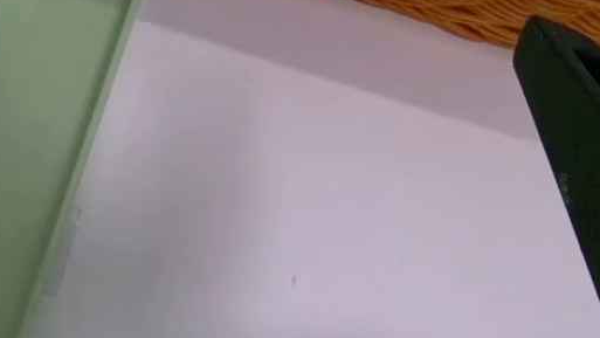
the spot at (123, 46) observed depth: 27.5 cm
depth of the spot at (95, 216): 25.7 cm
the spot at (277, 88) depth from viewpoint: 29.6 cm
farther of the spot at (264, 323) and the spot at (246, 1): the spot at (246, 1)
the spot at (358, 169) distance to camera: 29.3 cm
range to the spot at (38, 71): 26.6 cm
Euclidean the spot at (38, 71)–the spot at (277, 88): 9.2 cm
